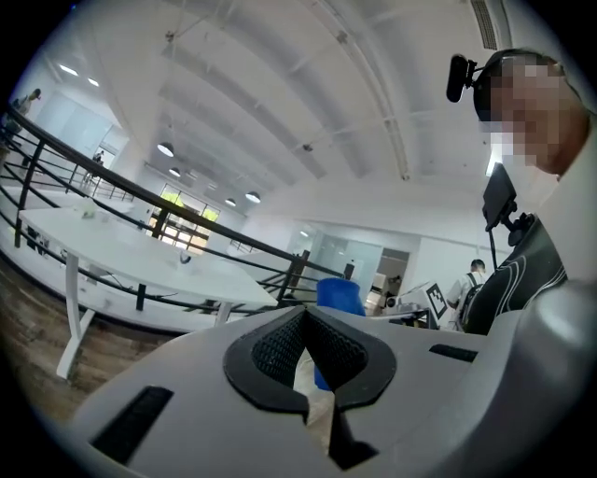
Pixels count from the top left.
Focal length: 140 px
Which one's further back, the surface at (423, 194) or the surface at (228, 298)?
The surface at (423, 194)
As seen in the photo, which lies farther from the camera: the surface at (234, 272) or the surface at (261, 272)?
The surface at (261, 272)
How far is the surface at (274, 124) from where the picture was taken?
Approximately 304cm
